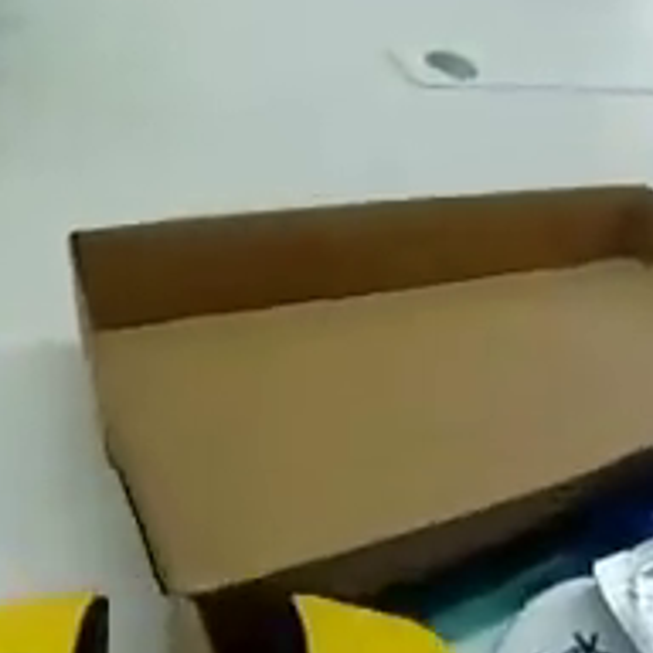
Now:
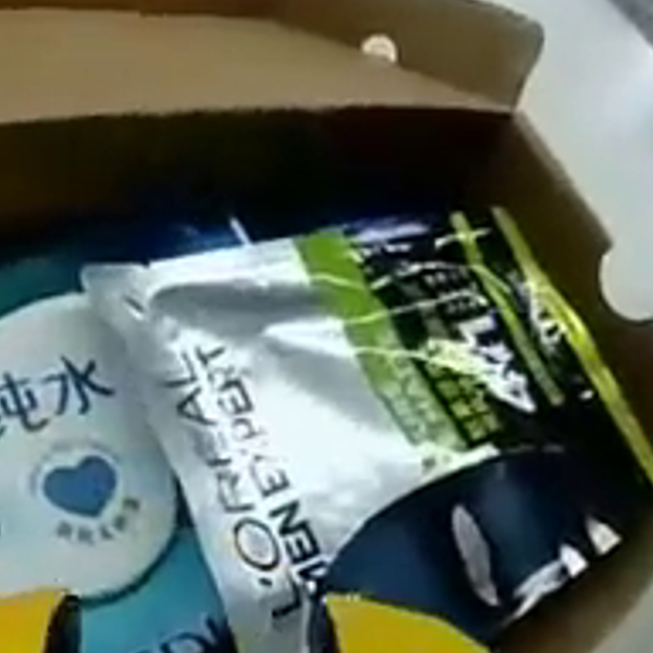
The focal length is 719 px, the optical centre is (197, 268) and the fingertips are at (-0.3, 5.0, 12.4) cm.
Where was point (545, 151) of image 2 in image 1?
out of view
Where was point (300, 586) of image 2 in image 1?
out of view
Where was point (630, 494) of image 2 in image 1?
out of view
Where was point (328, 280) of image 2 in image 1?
out of view
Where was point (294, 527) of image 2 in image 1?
out of view
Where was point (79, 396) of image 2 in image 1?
out of view
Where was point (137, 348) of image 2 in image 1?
[635, 624]
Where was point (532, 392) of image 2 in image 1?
out of view
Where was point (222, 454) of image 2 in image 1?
out of view
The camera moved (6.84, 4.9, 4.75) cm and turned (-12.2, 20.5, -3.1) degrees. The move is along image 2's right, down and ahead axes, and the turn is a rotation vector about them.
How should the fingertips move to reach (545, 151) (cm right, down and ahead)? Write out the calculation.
Same point in image 1: out of view, so can't triangulate
Depth by eye ≈ 23.3 cm
Right of the camera ≈ 12.5 cm
Down from the camera ≈ -4.2 cm
Offset = (right, down, depth) - fingertips = (12.5, -4.2, 23.3) - (-0.3, 5.0, 12.4) = (12.8, -9.2, 10.9) cm
Is that point where the fingertips would close? no
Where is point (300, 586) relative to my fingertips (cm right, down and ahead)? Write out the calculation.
Same point in image 1: out of view, so can't triangulate
Depth by eye ≈ 13.6 cm
Right of the camera ≈ 2.1 cm
Down from the camera ≈ 6.5 cm
Offset = (right, down, depth) - fingertips = (2.1, 6.5, 13.6) - (-0.3, 5.0, 12.4) = (2.4, 1.5, 1.2) cm
Is that point where the fingertips would close? maybe
